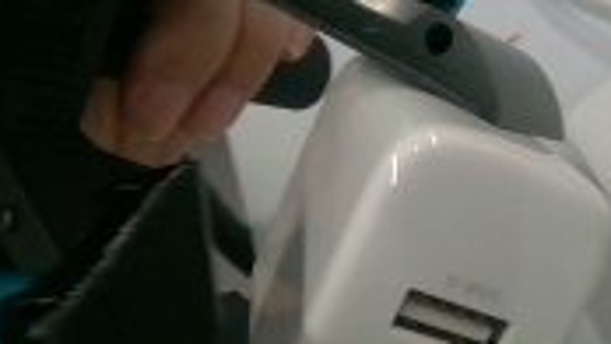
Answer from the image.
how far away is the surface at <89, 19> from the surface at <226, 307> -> about 6.2 cm
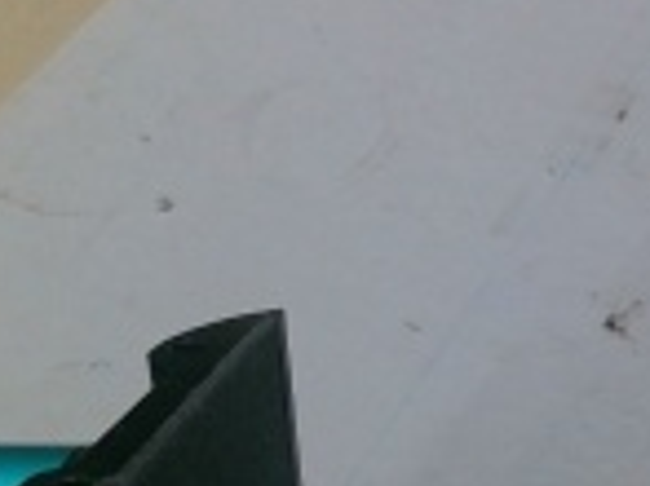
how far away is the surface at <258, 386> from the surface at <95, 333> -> about 22.4 cm
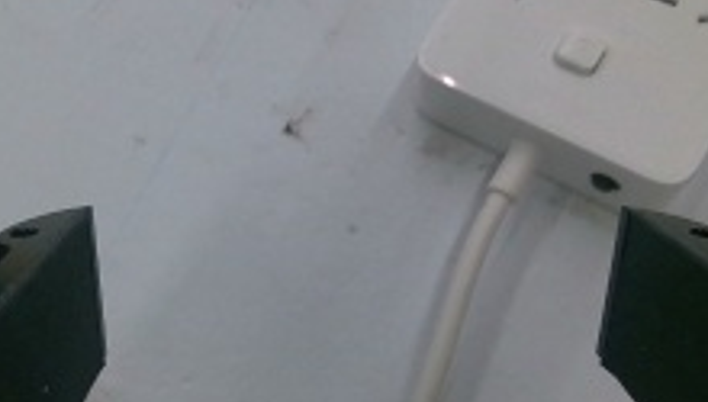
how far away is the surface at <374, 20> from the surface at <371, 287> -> about 10.1 cm
